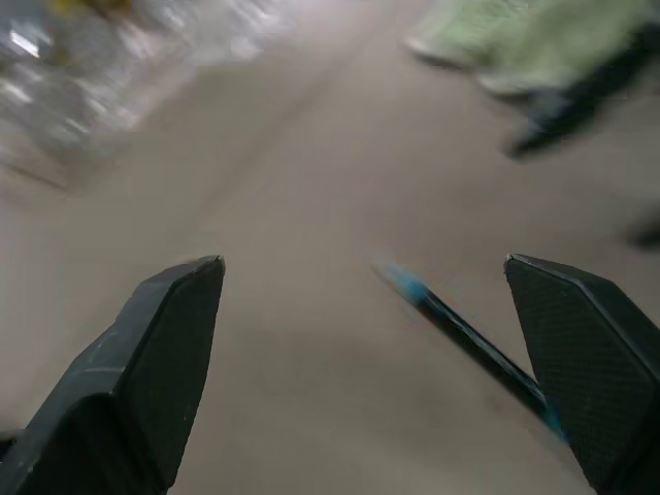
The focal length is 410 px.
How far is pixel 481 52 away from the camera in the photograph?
339mm

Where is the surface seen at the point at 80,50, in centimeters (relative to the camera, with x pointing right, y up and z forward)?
(-16.6, 13.3, 26.8)

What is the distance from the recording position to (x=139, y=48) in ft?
1.00

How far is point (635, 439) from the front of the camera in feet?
0.20

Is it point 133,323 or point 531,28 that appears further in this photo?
point 531,28

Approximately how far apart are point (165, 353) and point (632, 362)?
0.07 meters

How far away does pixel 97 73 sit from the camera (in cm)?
27.6

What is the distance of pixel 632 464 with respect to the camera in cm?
6.1

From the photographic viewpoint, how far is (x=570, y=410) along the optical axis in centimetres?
7.4

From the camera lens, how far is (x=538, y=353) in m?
0.09

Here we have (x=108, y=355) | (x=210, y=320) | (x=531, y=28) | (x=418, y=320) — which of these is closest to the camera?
(x=108, y=355)

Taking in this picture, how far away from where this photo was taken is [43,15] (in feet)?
0.81

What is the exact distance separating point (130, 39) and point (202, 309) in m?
0.30

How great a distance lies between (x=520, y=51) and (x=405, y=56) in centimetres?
10.3

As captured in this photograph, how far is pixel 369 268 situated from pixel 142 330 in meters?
0.17

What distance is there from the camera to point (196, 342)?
80 mm

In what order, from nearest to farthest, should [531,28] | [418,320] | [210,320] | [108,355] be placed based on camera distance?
1. [108,355]
2. [210,320]
3. [418,320]
4. [531,28]

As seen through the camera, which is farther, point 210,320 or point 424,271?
point 424,271

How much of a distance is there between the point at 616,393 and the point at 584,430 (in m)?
0.01

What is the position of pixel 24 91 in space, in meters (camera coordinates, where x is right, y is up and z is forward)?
(-0.203, 0.105, 0.267)

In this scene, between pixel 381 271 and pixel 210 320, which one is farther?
pixel 381 271

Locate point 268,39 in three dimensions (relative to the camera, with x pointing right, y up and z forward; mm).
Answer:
(-64, 217, 417)

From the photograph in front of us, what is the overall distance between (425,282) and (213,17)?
30.2cm
